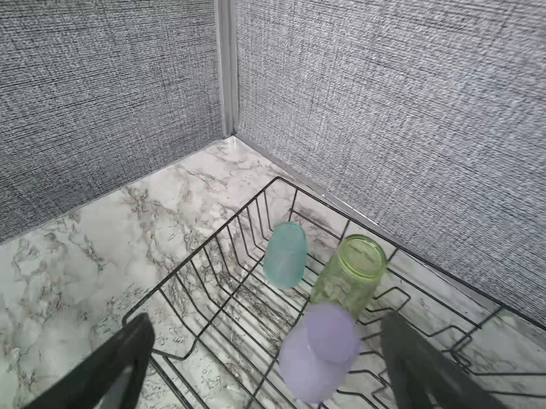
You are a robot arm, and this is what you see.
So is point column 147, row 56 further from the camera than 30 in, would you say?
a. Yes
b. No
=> b
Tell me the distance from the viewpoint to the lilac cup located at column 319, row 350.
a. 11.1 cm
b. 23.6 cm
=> b
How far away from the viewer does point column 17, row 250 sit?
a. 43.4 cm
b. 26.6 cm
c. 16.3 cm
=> a
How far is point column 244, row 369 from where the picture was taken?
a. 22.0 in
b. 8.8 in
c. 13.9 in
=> c
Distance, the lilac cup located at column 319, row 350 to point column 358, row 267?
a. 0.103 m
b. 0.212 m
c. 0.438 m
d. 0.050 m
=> a
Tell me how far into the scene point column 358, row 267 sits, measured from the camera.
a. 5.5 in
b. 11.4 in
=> b
